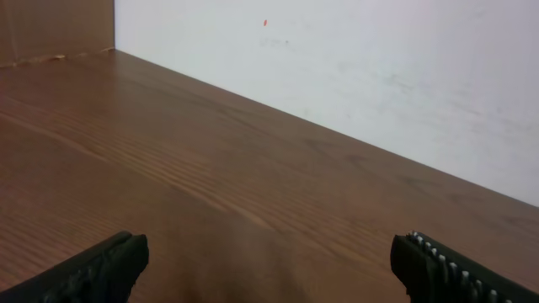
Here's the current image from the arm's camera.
Q: In this image, is the wooden side board at x=270, y=204 less than 61 cm from the tips of the fingers? True or false?
A: True
